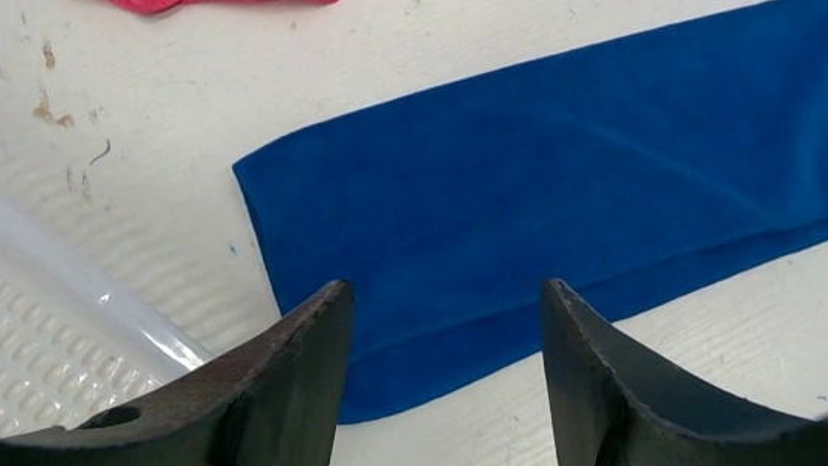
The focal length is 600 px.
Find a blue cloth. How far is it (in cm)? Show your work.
Pixel: (642, 167)
Edge pixels: (589, 48), (672, 296)
Size in the image = √((672 − 589)² + (296 − 48)²) = 262 px
Actual size ≈ 15.4 cm
Distance from the camera = focal length × actual size / size in the image = 600 × 15.4 / 262 = 35.3 cm
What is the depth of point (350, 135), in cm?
33.5
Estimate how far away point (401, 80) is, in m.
0.350
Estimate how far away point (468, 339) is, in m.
0.315
